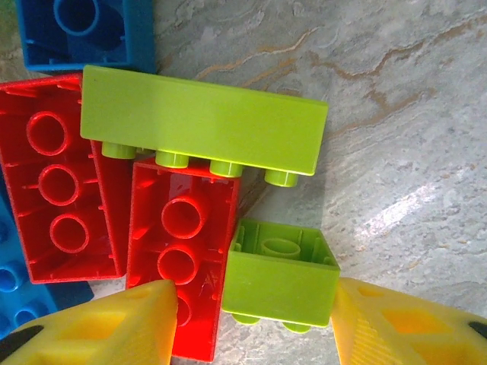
If a reach ended at the small lime green brick at <280, 277> instead of the long lime brick at <202, 122>, which way must the arm go to fix it, left or right? Return JSON.
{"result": "left"}

In a mirror-image copy of this photo, is the small lime green brick at <280, 277> to the right or left of the red brick at <179, 243>? Return JSON.
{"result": "left"}

